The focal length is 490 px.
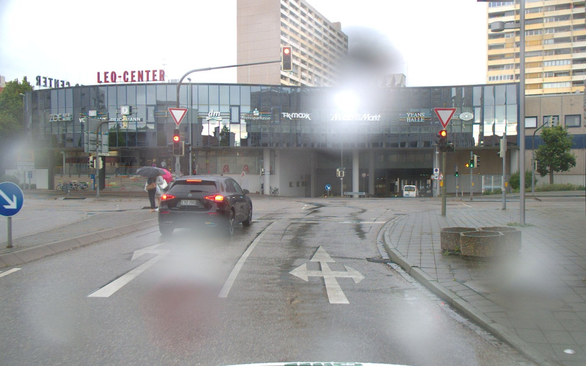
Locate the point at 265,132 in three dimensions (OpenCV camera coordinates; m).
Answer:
(-3.79, -5.32, 57.74)

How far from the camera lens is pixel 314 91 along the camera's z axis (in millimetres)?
59063

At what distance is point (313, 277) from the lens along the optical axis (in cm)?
748

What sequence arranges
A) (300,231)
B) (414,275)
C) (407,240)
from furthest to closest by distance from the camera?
(300,231) > (407,240) > (414,275)

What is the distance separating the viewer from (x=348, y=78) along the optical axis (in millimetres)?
66065

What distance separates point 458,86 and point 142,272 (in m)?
56.3

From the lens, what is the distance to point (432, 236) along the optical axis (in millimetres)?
11602

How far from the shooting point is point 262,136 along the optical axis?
189ft

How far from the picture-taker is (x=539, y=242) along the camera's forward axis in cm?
1020

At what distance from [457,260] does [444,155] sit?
5996cm

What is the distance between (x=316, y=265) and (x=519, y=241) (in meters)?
4.65

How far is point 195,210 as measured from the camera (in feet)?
38.2

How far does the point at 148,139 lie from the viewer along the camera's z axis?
2115 centimetres

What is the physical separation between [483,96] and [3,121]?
64.9 m

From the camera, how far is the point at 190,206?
1168cm

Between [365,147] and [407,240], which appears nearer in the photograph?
[407,240]

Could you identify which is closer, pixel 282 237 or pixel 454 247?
pixel 454 247

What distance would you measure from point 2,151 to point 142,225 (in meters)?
67.3

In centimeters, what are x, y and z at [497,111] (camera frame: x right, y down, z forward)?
(2316, -758, 5717)

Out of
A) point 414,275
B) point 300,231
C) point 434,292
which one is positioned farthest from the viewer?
point 300,231

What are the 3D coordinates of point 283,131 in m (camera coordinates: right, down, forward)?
(-1.62, -5.42, 58.14)

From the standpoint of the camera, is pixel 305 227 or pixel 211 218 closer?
pixel 211 218

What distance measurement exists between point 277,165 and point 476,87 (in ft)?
84.2
